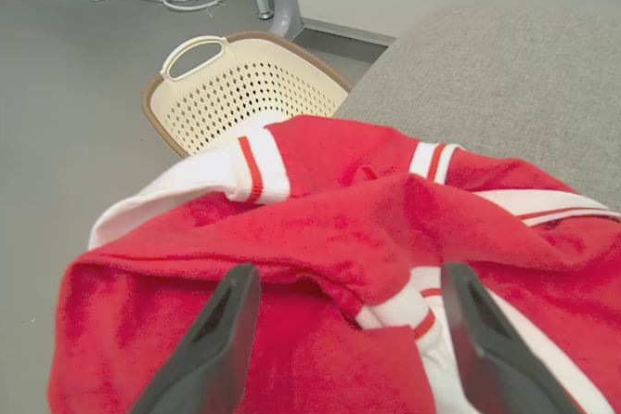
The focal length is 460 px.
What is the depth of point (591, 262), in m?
0.170
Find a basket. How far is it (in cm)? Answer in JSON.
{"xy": [262, 83], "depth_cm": 75.4}
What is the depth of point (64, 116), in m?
0.971
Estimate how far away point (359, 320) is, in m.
0.119
